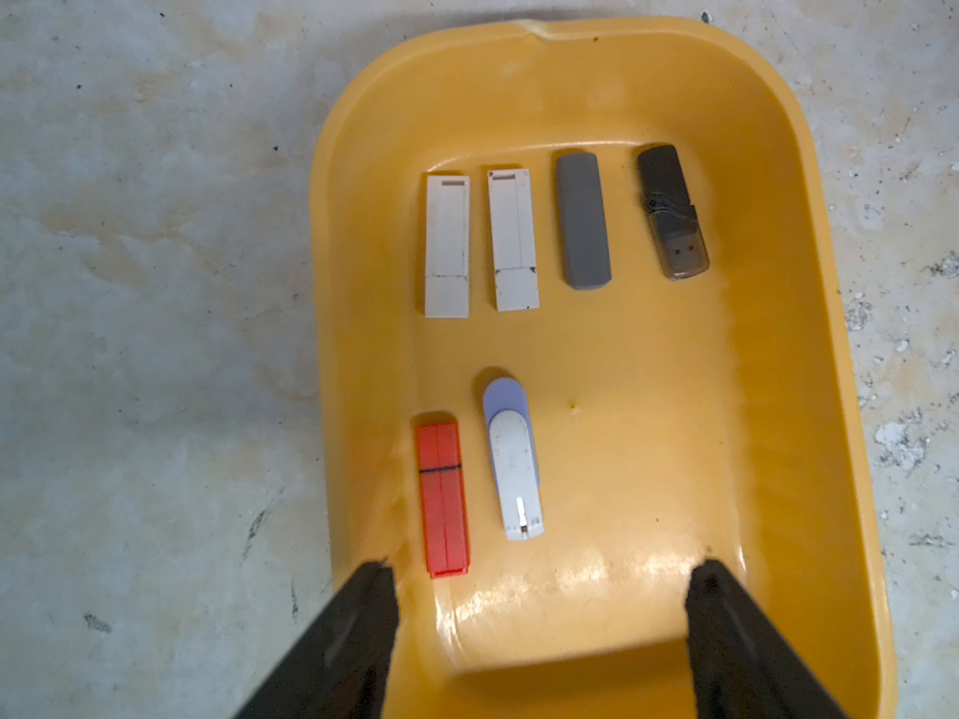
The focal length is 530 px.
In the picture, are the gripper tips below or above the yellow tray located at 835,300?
Below.
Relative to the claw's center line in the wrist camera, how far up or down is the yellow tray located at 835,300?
Up 5 mm.
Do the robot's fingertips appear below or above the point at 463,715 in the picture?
Above.
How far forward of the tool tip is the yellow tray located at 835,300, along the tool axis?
90 mm.
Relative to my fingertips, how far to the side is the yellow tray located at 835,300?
Right 92 mm.
